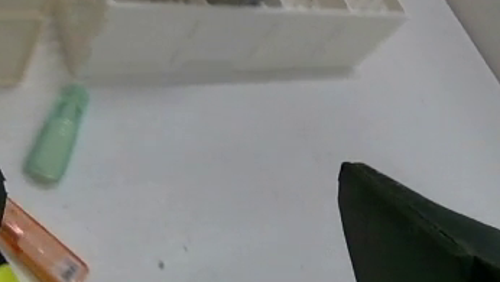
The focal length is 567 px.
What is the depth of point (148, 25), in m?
0.424
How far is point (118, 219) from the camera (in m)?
0.406
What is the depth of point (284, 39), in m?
0.516
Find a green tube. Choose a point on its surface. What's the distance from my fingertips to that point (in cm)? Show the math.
Where the fingertips would meet: at (166, 175), depth ≈ 14.9 cm
Green tube: at (57, 133), depth ≈ 41.0 cm
Forward = object depth - fingertip depth = 41.0 - 14.9 = 26.1 cm
Right of the fingertips ≈ -9.0 cm
Down from the fingertips ≈ -0.2 cm
Total distance = sqrt(forward^2 + right^2 + down^2) = sqrt(26.1^2 + (-9.0)^2 + (-0.2)^2) = 27.6 cm
